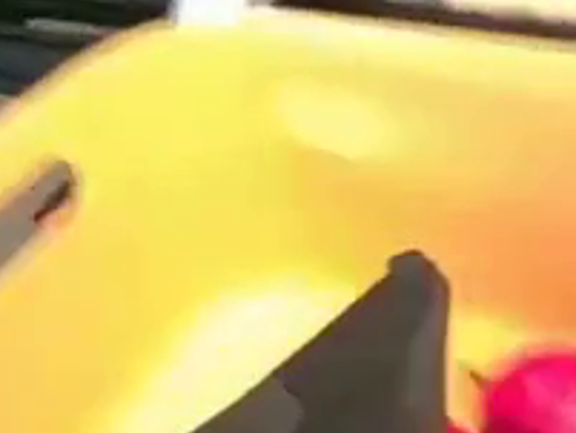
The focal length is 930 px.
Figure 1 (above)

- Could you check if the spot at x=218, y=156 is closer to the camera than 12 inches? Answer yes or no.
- Yes.
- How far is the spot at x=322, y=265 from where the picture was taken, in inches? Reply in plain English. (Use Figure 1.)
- Roughly 9.7 inches.
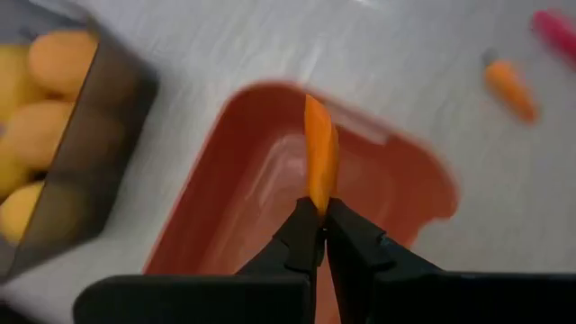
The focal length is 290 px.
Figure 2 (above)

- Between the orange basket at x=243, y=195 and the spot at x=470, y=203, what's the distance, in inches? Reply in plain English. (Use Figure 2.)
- About 7.4 inches apart.
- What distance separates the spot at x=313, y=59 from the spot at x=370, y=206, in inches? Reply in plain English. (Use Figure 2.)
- Estimated: 5.3 inches.
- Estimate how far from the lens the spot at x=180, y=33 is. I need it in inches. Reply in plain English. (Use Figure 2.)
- It's 10.5 inches away.
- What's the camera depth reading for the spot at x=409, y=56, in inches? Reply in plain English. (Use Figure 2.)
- Close to 9.7 inches.
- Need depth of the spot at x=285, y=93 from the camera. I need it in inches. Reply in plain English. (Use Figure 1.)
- Its depth is about 8.7 inches.
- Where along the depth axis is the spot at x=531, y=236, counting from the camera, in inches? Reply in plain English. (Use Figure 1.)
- Estimated at 8.4 inches.
